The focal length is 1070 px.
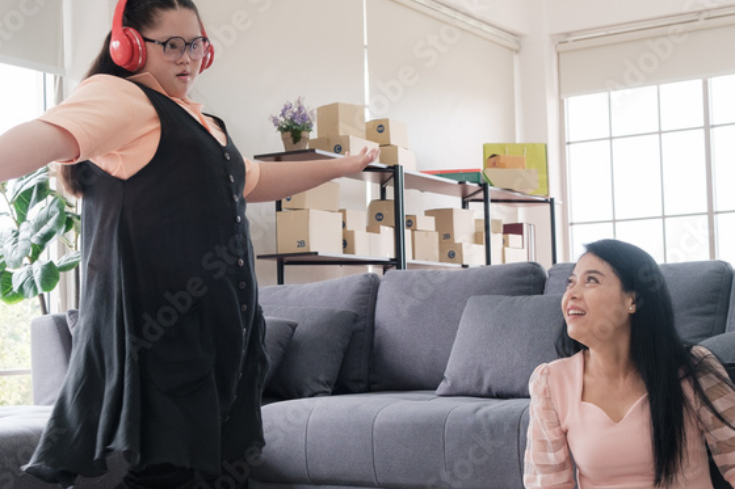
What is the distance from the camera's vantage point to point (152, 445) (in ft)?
6.33

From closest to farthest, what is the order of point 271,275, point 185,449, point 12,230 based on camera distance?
point 185,449
point 12,230
point 271,275

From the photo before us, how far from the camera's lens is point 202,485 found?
7.38 ft

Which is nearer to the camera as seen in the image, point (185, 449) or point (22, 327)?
point (185, 449)

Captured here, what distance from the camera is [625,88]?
25.7 ft

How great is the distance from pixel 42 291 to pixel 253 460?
196 centimetres

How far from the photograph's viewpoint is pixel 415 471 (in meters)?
2.68

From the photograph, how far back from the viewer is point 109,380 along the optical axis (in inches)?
77.5

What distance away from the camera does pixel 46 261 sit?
4.01 m

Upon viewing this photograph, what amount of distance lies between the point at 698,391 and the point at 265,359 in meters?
0.85

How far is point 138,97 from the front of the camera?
198 centimetres

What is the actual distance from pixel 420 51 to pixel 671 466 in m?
5.18

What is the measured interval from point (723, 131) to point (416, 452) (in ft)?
18.1

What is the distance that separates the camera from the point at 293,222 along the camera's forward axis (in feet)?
16.6

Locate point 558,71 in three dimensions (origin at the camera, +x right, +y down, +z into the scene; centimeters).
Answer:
(140, -128, 804)

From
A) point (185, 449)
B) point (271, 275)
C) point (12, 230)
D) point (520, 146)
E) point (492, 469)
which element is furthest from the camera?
point (520, 146)

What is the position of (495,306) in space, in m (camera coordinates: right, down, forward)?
(0.37, 0.18, 3.12)

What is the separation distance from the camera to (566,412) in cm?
209

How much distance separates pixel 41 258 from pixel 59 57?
94cm

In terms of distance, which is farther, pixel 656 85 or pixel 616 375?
pixel 656 85

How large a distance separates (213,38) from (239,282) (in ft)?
11.0

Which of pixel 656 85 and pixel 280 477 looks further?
pixel 656 85

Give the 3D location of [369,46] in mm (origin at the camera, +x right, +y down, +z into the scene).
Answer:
(9, -1161, 6349)
